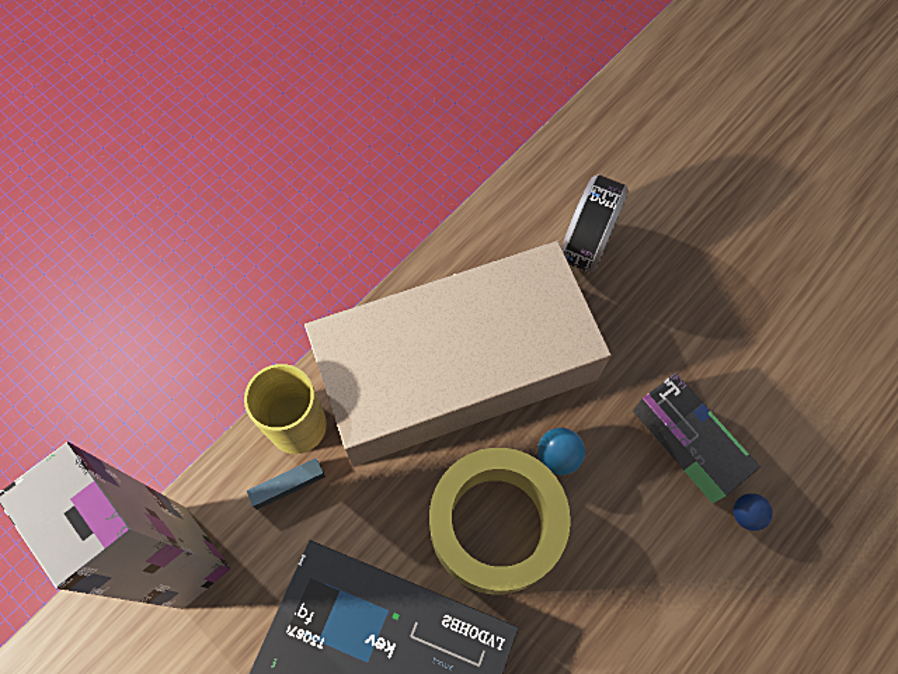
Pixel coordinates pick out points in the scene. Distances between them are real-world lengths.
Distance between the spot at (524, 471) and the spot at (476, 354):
0.102 m
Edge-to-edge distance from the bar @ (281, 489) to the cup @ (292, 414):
0.012 m
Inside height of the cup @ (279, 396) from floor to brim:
0.077 m
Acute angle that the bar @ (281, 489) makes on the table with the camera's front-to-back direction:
63°
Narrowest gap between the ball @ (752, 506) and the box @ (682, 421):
0.009 m
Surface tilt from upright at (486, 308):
90°
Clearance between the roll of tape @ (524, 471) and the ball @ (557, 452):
0.005 m
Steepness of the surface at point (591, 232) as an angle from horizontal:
41°
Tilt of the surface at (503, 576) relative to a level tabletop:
0°
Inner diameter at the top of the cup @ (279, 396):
0.050 m
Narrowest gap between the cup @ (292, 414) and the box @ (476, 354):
0.008 m
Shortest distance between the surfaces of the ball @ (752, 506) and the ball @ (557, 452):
0.130 m
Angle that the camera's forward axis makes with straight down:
21°
